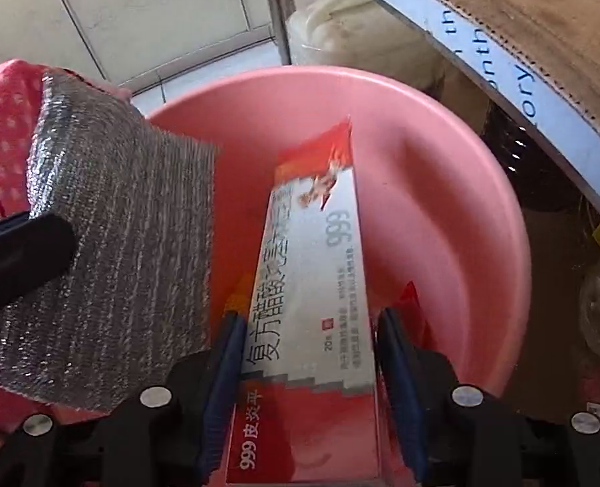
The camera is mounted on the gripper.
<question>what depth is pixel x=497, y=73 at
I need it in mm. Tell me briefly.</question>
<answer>The z-distance from the camera to pixel x=497, y=73 is 157mm.</answer>
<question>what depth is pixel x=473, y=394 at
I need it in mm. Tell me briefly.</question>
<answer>The z-distance from the camera to pixel x=473, y=394 is 79mm.</answer>
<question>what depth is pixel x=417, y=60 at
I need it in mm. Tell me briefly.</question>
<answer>The z-distance from the camera to pixel x=417, y=60 is 430mm.</answer>
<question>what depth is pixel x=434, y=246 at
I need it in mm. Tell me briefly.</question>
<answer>The z-distance from the camera to pixel x=434, y=246 is 246mm.</answer>
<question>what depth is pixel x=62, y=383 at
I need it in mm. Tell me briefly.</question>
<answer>The z-distance from the camera to pixel x=62, y=383 is 110mm.</answer>
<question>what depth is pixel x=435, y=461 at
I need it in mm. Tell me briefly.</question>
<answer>The z-distance from the camera to pixel x=435, y=461 is 66mm.</answer>
